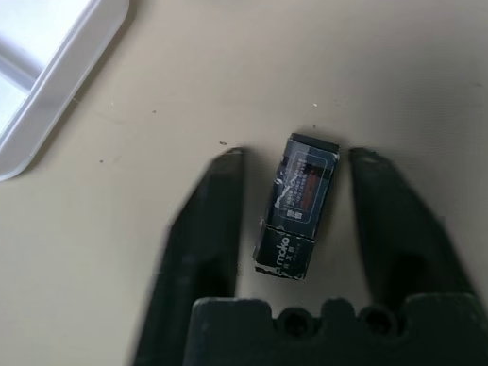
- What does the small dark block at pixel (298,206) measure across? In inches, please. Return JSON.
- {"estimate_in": 0.6}
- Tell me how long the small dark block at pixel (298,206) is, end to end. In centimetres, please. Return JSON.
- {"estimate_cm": 4.2}
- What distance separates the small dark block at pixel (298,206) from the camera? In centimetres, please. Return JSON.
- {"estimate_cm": 11.0}
